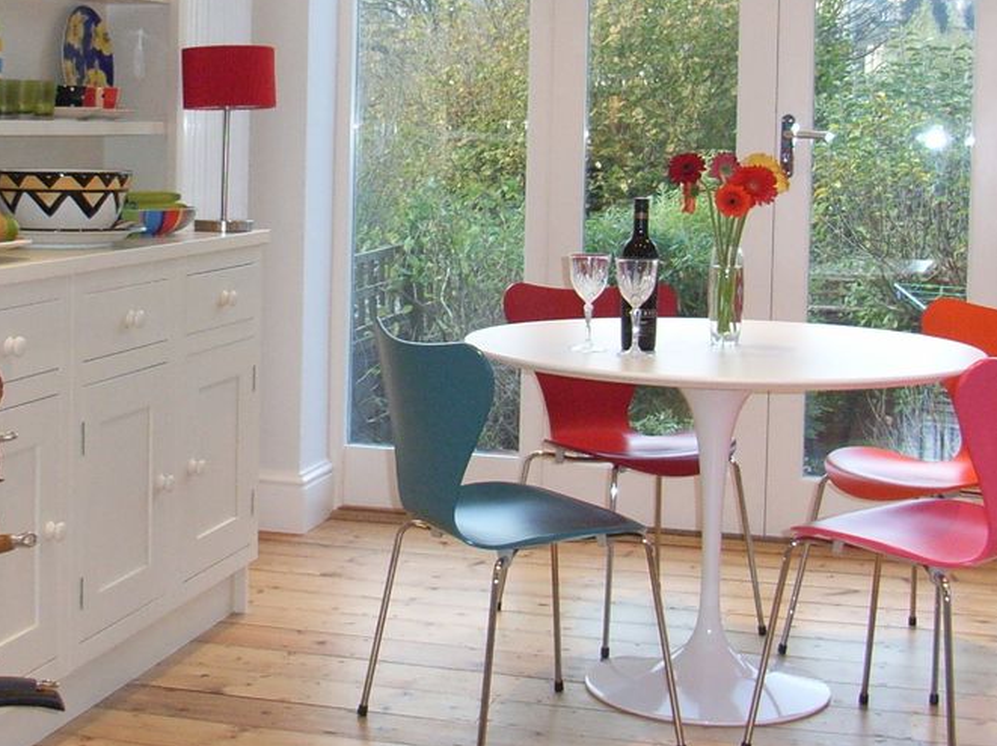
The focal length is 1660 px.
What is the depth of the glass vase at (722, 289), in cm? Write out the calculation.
Endpoints: (726, 250), (722, 342)
Physical size ≈ 20.0 cm
Apparent size = sqrt((726 - 722)^2 + (342 - 250)^2) = 92 px
Distance = focal length * physical size / apparent size = 1660 * 20.0 / 92 = 360.9 cm
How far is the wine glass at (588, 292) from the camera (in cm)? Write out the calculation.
Endpoints: (588, 252), (588, 343)
Physical size ≈ 19.8 cm
Apparent size = 343 - 252 = 91 px
Distance = focal length * physical size / apparent size = 1660 * 19.8 / 91 = 361.2 cm
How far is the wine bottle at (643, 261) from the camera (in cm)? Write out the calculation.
Endpoints: (645, 196), (644, 351)
Physical size ≈ 32.8 cm
Apparent size = sqrt((645 - 644)^2 + (351 - 196)^2) = 155 px
Distance = focal length * physical size / apparent size = 1660 * 32.8 / 155 = 351.3 cm
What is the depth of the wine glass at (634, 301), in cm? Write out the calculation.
Endpoints: (634, 257), (634, 350)
Physical size ≈ 19.3 cm
Apparent size = 350 - 257 = 93 px
Distance = focal length * physical size / apparent size = 1660 * 19.3 / 93 = 344.5 cm
